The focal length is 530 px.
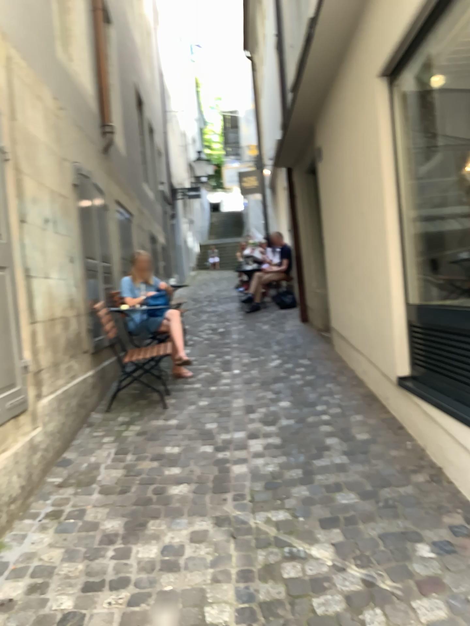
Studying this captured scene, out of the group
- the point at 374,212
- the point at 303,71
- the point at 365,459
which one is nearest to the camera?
the point at 365,459

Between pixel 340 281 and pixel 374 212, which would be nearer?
pixel 374 212

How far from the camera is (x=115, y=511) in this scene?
2592 millimetres

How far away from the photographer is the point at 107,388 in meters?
4.59

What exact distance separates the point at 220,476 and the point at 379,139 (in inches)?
89.8

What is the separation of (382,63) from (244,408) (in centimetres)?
253

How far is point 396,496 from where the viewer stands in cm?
250

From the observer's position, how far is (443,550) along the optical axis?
2.07 m

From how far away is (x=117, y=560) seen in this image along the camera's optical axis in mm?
2201

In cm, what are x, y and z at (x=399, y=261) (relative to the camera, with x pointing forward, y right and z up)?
(329, 102, 31)

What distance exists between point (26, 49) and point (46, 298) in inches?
63.1

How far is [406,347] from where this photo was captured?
328 centimetres

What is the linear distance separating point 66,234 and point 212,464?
2048mm

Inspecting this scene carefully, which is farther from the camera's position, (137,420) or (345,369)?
(345,369)

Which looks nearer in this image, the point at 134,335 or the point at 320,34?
the point at 320,34

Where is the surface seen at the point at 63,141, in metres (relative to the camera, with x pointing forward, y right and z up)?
(4.03, -1.32, 1.30)

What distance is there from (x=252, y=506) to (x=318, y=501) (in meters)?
0.32

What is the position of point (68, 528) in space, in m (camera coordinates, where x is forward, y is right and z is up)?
(2.45, -0.78, -1.01)

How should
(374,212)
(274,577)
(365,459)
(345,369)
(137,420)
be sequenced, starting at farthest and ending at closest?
1. (345,369)
2. (137,420)
3. (374,212)
4. (365,459)
5. (274,577)

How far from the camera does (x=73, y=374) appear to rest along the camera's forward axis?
3.81 meters

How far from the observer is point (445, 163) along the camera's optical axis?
3334mm

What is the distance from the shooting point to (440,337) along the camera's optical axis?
110 inches

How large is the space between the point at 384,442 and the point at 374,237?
1389 millimetres
